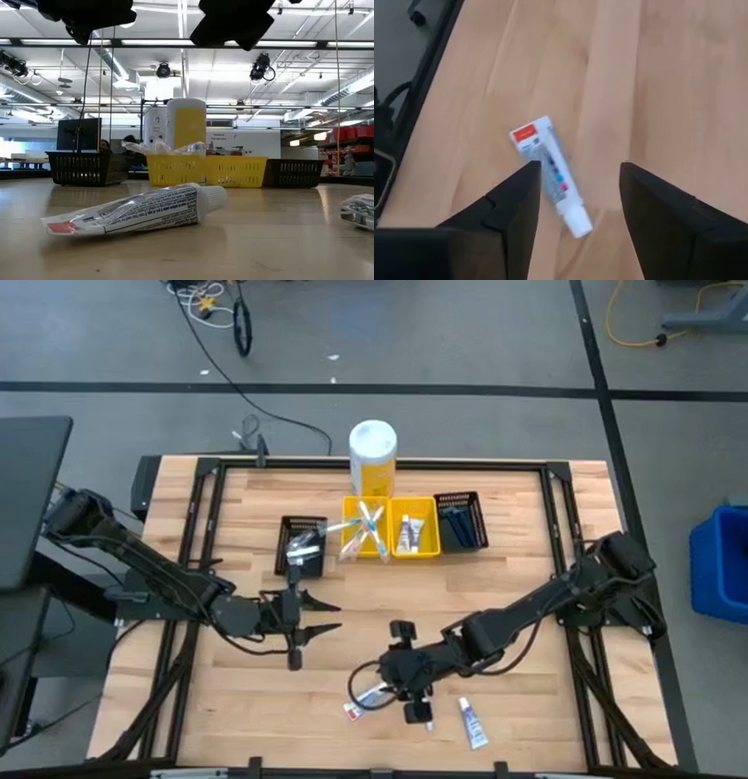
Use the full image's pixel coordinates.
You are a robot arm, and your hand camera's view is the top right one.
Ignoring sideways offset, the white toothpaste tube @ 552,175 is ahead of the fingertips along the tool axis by 92 mm.
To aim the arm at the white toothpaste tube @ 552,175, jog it 16 mm left and 57 mm down.
